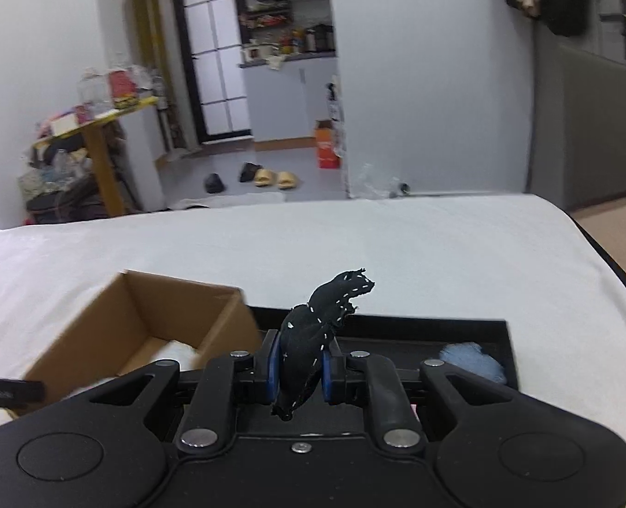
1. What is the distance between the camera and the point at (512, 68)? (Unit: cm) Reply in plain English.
Measured from the camera, the point at (512, 68) is 120.8 centimetres away.
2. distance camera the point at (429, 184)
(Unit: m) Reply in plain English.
The point at (429, 184) lies at roughly 1.580 metres from the camera.
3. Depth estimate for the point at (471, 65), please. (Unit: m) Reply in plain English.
Along the camera's viewing axis, the point at (471, 65) is 1.255 metres out.
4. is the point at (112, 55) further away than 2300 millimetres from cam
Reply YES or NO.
NO
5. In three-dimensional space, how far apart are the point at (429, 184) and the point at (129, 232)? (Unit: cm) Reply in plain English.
As the crow flies, the point at (429, 184) to the point at (129, 232) is 134.7 centimetres.
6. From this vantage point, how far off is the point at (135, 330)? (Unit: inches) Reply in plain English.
The distance between the lens and the point at (135, 330) is 13.7 inches.
